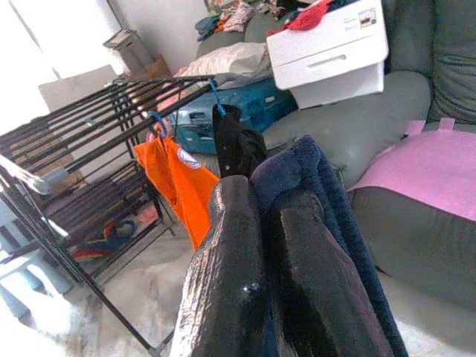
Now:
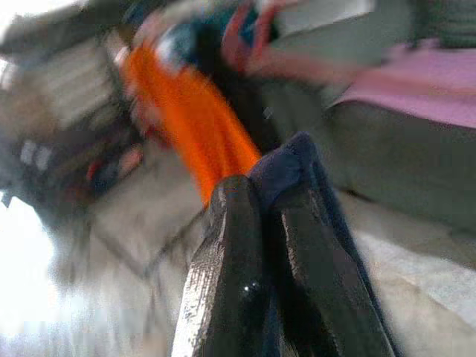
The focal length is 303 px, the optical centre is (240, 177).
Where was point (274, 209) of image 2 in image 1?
on the gripper
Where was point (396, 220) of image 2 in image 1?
[423, 305]
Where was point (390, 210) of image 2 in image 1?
[416, 293]
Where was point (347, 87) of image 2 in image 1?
[364, 170]
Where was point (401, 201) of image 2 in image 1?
[427, 287]
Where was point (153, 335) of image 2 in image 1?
out of view
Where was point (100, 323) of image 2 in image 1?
out of view
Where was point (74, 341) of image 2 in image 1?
out of view
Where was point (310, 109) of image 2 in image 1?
hidden
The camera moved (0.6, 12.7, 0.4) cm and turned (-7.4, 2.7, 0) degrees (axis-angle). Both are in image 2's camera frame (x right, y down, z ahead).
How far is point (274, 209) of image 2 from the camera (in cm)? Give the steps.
Match in image 1: it moves with the camera, so can't triangulate
Depth by eye ≈ 7.7 cm
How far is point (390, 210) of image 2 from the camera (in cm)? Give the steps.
Match in image 1: (416, 293)
Lens distortion: small
With the camera's turn undone = (416, 293) rotated by (7.4, -2.7, 0) degrees = (391, 248)
Parallax in y = 248 - 210 = 38 px
Pixels from centre = 248 - 177 = 71 px
Depth = (focal length × move down - pixels from centre × move ahead) / parallax = (303 × 12.7 - 71 × 0.4) / 38 = (3848.1 - 28.4) / 38 = 3819.7 / 38 = 100.5 cm
